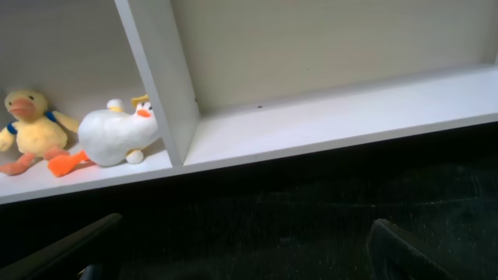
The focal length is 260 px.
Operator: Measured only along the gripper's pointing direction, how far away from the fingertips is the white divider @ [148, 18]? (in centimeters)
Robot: 24.0
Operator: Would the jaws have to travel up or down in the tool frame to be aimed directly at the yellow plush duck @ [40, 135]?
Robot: down
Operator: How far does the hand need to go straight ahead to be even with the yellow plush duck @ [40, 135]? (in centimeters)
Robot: 26.7
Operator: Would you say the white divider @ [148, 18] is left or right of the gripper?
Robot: left
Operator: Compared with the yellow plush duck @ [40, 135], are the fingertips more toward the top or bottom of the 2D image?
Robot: bottom
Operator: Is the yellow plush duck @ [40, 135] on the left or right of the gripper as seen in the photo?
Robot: left
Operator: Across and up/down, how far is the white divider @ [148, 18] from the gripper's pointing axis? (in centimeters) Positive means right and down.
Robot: [-11.6, -6.2]
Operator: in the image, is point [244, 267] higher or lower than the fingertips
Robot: lower
